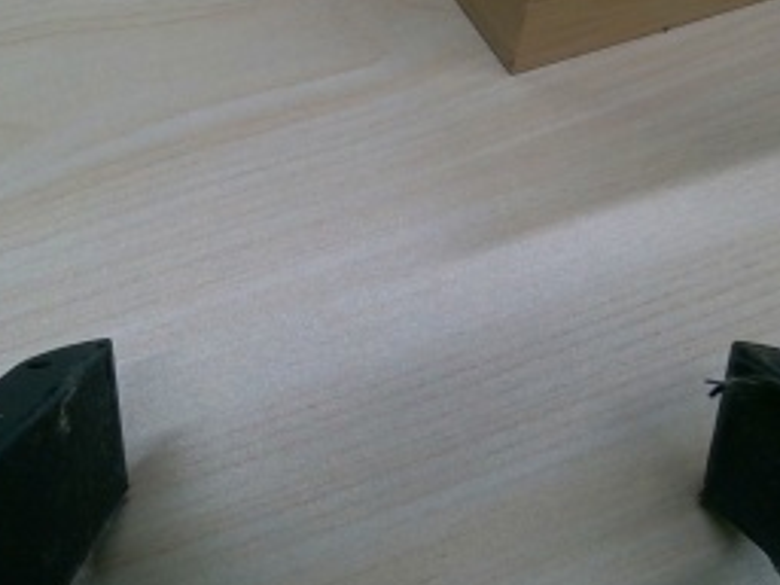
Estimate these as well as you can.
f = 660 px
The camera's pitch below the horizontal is 58 degrees.
